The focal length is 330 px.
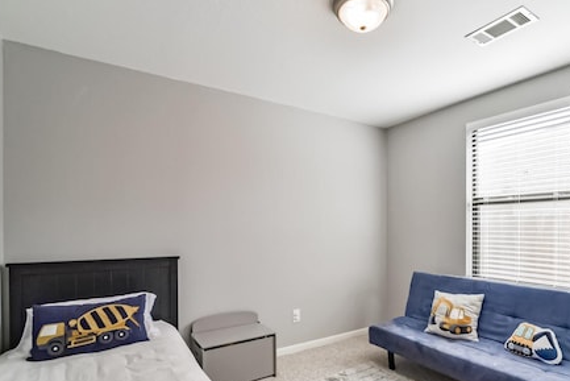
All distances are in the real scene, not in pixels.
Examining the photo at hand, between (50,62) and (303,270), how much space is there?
270cm

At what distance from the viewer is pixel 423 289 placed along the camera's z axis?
3.08m

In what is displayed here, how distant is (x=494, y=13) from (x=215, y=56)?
6.25 ft

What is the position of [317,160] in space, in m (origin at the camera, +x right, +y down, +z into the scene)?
(0.40, -0.32, 3.73)

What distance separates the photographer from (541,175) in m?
2.60

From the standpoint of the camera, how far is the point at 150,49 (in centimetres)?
263

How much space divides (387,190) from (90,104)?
125 inches

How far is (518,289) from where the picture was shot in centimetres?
242

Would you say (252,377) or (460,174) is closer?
(252,377)

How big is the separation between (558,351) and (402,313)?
191 centimetres

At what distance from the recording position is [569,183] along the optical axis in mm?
2409

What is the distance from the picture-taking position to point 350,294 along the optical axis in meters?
3.80

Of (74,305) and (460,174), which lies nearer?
(74,305)

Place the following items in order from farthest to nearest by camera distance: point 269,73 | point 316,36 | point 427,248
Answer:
1. point 427,248
2. point 269,73
3. point 316,36

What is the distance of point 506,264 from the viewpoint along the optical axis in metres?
2.81

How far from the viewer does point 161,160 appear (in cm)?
297

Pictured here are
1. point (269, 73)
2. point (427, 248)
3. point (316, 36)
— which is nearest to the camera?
point (316, 36)

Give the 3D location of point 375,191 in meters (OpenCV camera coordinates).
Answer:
(1.18, 0.03, 4.12)

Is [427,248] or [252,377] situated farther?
[427,248]

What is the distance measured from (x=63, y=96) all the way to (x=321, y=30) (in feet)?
6.36

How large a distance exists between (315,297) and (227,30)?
2.62m

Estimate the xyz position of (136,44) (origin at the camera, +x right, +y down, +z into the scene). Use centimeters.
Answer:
(-101, -100, 257)

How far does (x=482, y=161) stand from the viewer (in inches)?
122
